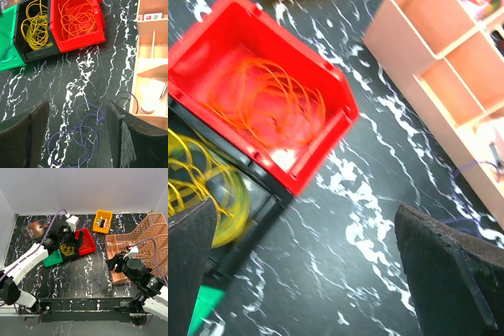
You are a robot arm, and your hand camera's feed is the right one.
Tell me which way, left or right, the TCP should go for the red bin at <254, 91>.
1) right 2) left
2
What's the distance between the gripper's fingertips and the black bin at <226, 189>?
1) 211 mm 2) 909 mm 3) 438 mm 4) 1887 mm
1
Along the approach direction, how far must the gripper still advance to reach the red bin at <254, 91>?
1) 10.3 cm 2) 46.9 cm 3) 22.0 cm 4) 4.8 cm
3
